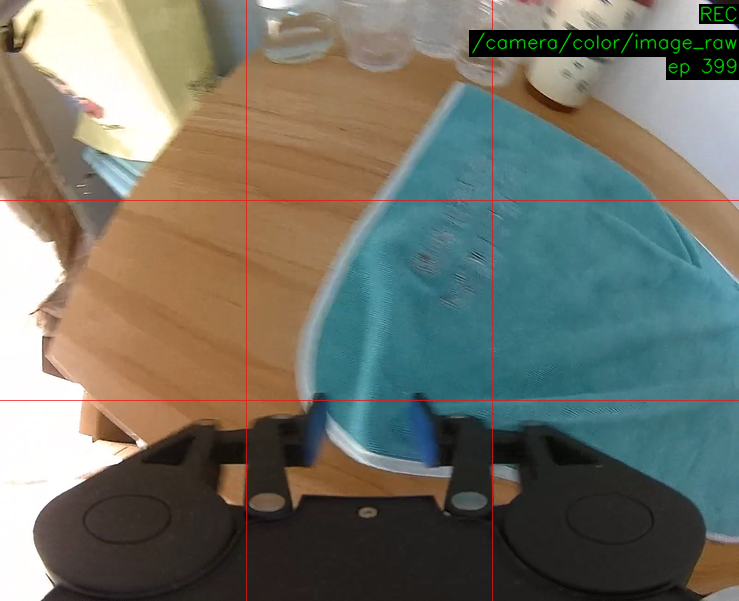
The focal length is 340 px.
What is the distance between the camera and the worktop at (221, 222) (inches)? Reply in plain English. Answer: Estimated at 7.6 in.
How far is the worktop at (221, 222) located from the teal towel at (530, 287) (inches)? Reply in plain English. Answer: I'd say 7.4 in.
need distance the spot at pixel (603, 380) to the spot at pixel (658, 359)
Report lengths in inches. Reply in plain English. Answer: Roughly 2.1 in in a straight line.
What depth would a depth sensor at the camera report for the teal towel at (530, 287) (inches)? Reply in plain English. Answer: It's about 7.3 in away.
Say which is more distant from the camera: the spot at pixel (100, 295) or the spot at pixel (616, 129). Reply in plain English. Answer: The spot at pixel (616, 129) lies farther out.
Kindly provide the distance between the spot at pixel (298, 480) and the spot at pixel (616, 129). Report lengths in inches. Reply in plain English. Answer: Around 15.0 in.
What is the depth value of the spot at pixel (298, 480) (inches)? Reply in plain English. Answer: 6.2 in.
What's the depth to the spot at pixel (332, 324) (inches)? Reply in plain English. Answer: About 6.8 in.
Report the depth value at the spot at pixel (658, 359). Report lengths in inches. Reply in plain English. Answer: About 6.7 in from the camera.
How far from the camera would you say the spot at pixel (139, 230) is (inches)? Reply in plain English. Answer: About 7.6 in.
